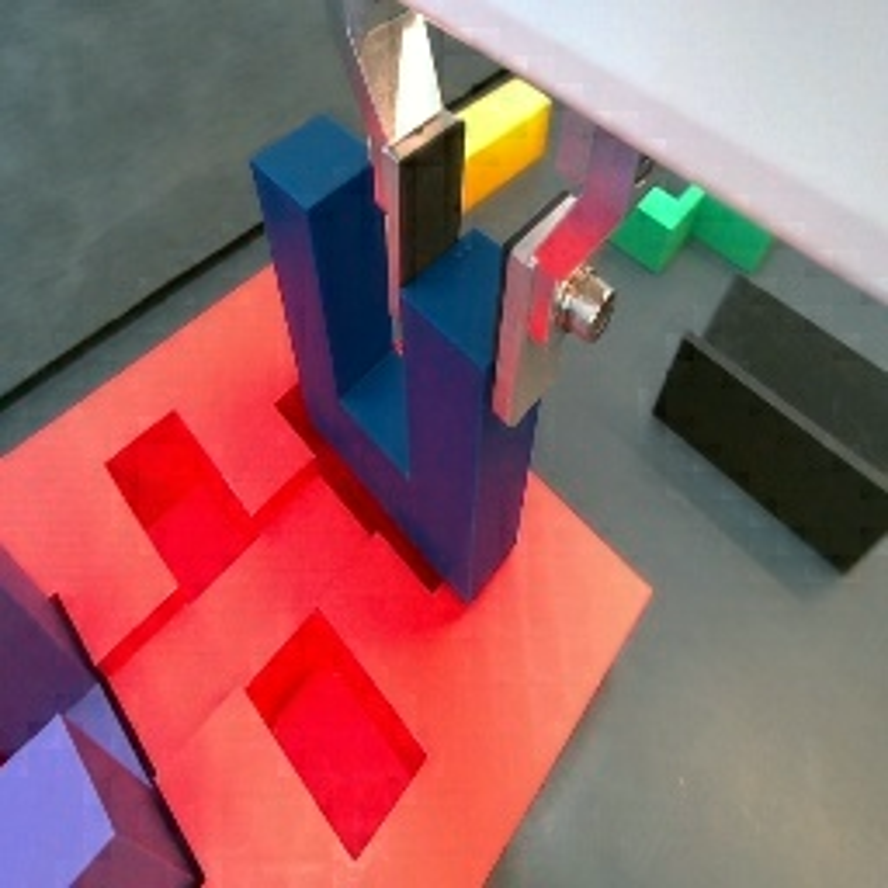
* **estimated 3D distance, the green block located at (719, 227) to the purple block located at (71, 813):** 44.8 centimeters
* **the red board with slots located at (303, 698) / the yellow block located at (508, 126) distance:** 34.1 centimeters
